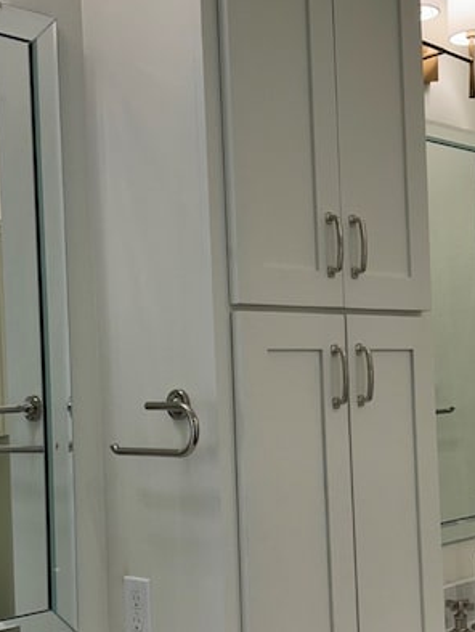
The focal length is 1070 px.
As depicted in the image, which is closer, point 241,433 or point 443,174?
point 241,433

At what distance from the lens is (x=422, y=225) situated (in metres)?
2.06

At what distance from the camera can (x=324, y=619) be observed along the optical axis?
5.87 ft

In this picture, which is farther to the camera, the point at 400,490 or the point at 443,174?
the point at 443,174

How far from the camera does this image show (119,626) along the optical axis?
183cm

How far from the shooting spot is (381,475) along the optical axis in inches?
75.8

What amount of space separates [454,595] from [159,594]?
108 cm

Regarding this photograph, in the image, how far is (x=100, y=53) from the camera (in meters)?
1.88

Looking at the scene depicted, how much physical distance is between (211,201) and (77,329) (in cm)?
35

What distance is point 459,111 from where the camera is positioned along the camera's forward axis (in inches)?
109

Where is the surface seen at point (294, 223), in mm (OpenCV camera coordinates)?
(96, -153, 1799)

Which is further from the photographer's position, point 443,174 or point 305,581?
point 443,174

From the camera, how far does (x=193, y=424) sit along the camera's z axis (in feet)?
5.52

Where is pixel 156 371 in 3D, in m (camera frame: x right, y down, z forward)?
(-0.13, 0.09, 1.76)

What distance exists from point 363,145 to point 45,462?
796mm

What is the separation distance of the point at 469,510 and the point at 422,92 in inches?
44.6

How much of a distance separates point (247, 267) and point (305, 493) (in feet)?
1.29

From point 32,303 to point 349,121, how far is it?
643 millimetres

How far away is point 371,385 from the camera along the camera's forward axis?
1.88 meters

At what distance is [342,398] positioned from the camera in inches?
72.9

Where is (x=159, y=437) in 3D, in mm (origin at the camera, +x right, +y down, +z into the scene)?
(-128, 201, 1760)
